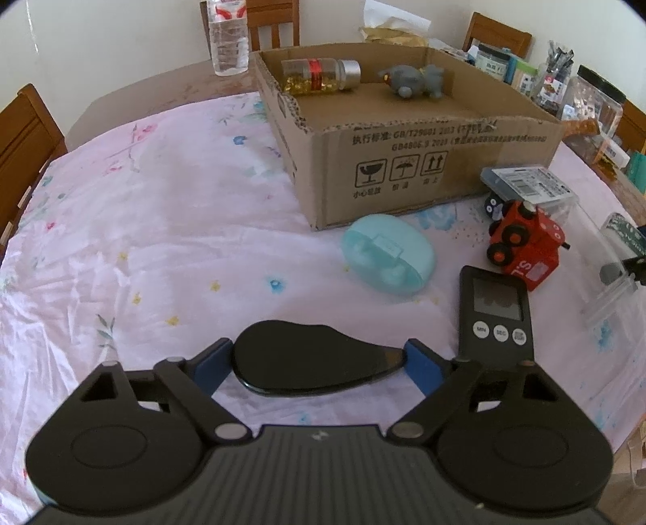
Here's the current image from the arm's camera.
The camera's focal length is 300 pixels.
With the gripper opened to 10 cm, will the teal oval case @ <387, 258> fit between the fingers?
yep
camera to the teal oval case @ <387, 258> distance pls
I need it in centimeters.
The teal oval case @ <387, 258> sits about 16.5 cm away.
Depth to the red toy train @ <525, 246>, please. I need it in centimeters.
Approximately 15.5 cm.
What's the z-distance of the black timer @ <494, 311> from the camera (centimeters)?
It's 15.8 cm away.
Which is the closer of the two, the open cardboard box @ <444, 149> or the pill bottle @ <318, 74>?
I'd say the open cardboard box.
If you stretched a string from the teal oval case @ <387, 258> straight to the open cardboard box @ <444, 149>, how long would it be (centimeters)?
About 8.4 cm.
